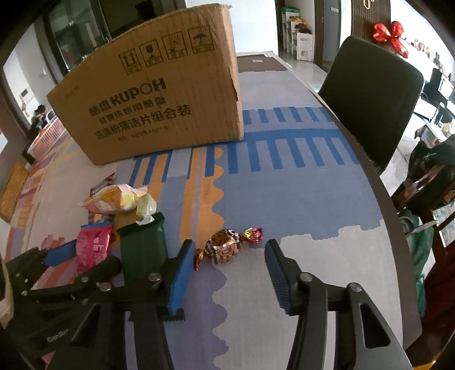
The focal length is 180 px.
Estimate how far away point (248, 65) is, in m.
0.355
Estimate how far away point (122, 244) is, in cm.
13.4
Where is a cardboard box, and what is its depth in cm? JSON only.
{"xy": [161, 88], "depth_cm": 12.8}
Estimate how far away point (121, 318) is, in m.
0.053
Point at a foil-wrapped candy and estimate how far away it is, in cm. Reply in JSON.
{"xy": [223, 246], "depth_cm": 11.7}
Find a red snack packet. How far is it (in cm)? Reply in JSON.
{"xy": [92, 243], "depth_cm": 13.0}
